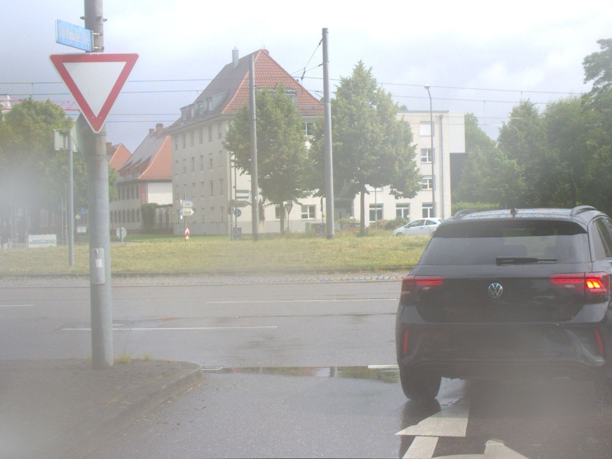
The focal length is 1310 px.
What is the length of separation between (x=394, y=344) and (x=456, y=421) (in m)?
0.72

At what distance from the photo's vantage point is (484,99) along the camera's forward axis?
93.4ft

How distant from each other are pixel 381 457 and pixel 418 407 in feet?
6.79

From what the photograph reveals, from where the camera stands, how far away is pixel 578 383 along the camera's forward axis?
940 cm

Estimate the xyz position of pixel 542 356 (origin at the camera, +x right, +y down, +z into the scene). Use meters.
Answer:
(1.70, 0.91, 9.44)

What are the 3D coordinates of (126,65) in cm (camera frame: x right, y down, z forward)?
(-166, -150, 1207)

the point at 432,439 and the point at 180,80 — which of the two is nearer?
the point at 432,439

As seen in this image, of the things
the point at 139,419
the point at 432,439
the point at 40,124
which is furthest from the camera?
the point at 40,124

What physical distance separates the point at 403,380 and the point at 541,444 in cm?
113

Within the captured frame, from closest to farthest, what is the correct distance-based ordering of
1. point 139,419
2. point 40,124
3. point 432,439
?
point 432,439 < point 139,419 < point 40,124

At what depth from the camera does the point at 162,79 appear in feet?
39.7

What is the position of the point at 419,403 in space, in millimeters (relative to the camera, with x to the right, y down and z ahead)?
(849, 1297, 9855)

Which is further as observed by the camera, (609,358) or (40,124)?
(40,124)

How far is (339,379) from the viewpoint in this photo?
32.3 ft

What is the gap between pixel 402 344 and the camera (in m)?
9.71

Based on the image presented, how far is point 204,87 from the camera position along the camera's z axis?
12.1 m

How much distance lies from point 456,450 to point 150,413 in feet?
7.57

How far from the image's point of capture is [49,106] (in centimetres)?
1202

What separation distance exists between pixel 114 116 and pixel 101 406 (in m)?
3.27

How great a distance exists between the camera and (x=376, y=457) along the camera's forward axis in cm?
976

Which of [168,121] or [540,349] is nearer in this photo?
[540,349]

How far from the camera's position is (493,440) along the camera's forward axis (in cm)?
942

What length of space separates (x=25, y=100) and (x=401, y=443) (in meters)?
4.79
